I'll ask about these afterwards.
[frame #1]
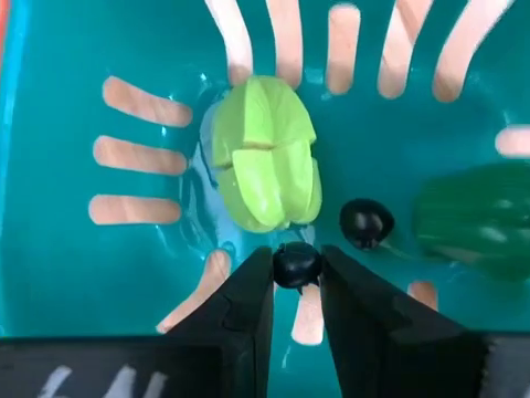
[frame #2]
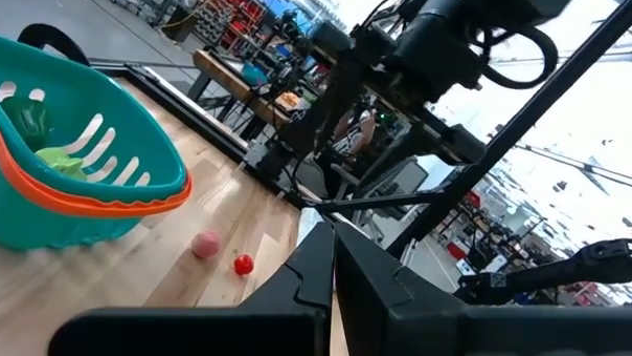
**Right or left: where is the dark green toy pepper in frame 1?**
Right.

